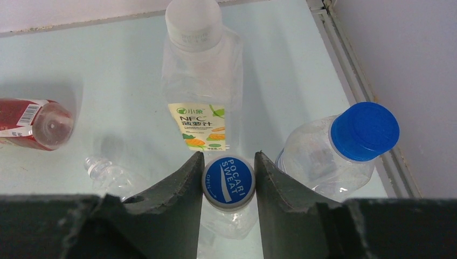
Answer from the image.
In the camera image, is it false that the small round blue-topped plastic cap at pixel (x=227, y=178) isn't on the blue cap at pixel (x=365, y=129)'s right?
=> no
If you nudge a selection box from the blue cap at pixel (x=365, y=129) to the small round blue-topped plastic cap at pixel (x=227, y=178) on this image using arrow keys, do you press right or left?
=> left
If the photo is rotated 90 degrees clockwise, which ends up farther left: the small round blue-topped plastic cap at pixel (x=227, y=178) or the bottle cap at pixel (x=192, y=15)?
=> the small round blue-topped plastic cap
